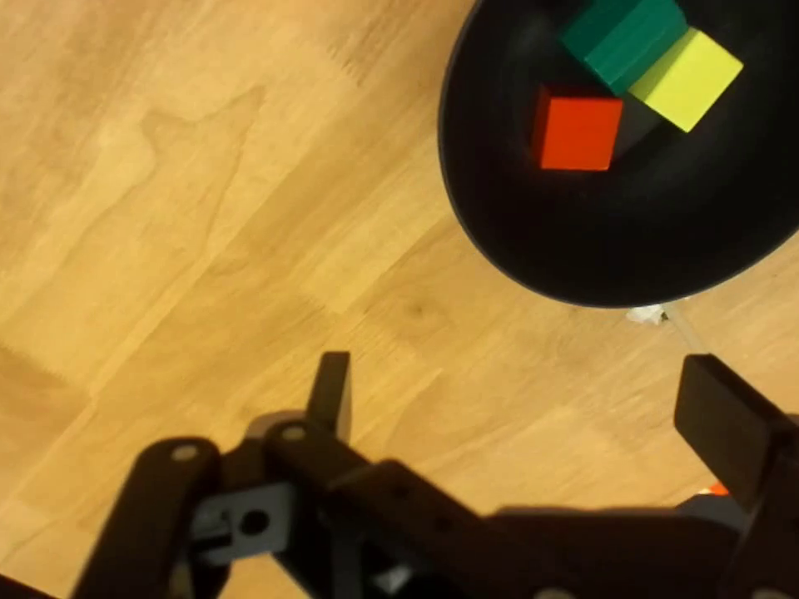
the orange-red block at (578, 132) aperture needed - 3 cm
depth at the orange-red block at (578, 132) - 28 cm
